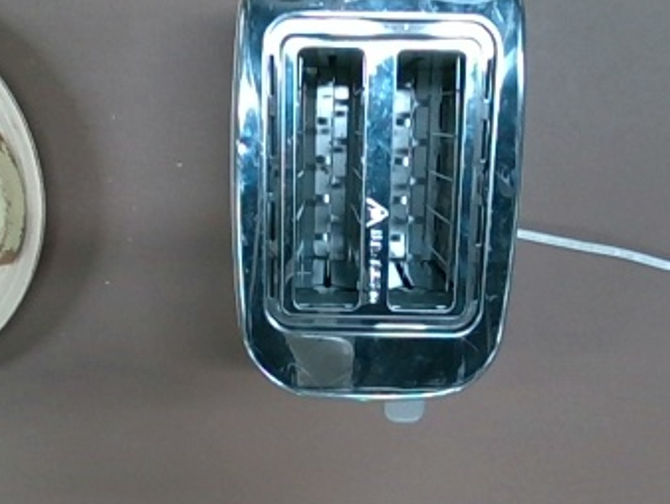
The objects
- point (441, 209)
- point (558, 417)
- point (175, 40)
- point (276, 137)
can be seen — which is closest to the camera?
point (276, 137)

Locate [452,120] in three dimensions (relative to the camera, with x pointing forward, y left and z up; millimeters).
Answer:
(439, -67, 74)

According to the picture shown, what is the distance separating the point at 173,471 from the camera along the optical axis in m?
0.628

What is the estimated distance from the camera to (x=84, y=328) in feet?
1.999

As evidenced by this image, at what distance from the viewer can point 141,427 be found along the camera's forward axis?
2.039 feet

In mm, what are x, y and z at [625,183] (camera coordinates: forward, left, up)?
(591, -222, 52)

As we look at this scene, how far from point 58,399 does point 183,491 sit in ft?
0.418

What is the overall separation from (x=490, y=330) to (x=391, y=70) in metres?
0.151

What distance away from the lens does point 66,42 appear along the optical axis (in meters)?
0.575

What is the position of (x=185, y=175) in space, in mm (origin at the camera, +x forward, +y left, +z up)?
(590, 114, 58)

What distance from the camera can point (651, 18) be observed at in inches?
22.50

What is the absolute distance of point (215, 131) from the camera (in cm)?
58.5

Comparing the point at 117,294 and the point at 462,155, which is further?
the point at 117,294

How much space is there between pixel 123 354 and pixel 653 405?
0.432 m

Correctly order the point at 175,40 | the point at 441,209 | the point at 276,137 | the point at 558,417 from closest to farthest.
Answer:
the point at 276,137, the point at 441,209, the point at 175,40, the point at 558,417

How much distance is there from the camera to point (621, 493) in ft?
2.077

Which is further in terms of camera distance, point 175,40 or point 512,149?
point 175,40

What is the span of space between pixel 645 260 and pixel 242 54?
36.8 centimetres

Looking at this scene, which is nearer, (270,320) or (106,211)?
(270,320)

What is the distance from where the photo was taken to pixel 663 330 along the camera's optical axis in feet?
2.001

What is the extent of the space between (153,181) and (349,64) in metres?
0.225

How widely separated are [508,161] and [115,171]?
0.315m

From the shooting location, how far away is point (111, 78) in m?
0.579
